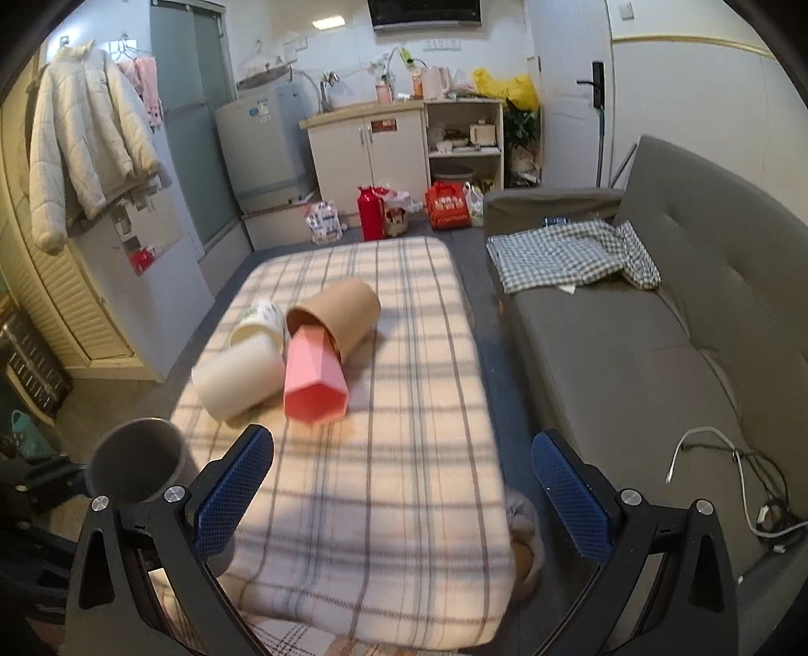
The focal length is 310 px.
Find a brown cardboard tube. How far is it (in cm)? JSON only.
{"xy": [346, 308], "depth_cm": 33.5}
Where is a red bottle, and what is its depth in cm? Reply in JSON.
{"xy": [368, 203], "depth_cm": 155.5}
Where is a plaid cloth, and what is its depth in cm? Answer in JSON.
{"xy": [579, 251], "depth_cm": 79.1}
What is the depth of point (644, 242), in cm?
73.6
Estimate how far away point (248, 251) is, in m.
1.94
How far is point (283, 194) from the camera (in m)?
1.72
